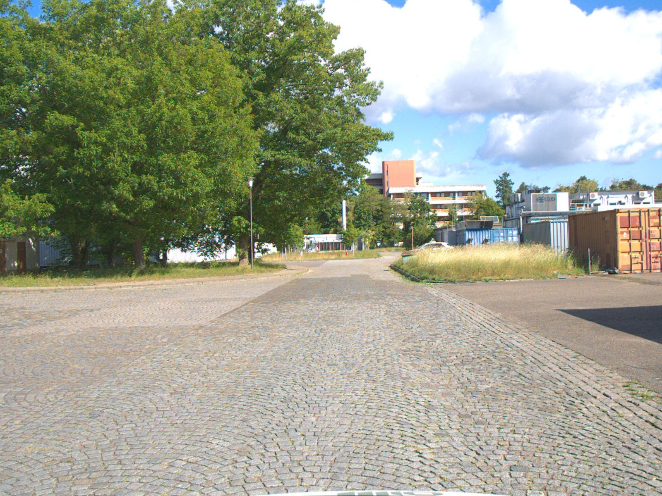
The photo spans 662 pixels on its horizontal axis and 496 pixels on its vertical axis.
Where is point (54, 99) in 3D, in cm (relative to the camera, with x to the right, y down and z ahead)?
(-1319, -675, 3232)

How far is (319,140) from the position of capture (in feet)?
135

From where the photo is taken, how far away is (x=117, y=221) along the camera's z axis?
33.7m

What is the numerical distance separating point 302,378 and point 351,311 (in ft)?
26.0

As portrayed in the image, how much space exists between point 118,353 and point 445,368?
195 inches

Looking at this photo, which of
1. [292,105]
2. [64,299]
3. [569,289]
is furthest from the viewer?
[292,105]

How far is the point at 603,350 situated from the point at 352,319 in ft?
19.4

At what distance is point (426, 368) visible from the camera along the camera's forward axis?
8.47 metres

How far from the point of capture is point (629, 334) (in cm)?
1063

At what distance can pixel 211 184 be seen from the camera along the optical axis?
3089cm

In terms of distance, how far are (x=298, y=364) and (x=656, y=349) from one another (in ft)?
16.2

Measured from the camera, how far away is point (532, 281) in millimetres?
25075

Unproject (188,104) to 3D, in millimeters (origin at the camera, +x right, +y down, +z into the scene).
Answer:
(-6096, -5877, 28884)

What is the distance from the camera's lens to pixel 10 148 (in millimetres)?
27494

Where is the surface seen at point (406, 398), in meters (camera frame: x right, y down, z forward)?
(0.76, 1.45, 6.74)

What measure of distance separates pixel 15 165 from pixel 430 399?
2599 centimetres

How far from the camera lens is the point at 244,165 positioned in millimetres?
33312

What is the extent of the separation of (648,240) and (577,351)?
20002mm

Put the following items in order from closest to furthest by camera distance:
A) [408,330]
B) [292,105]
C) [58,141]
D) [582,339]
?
[582,339] → [408,330] → [58,141] → [292,105]

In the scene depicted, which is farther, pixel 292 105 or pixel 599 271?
pixel 292 105

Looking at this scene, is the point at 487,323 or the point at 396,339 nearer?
the point at 396,339

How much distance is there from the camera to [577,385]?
7.28 metres
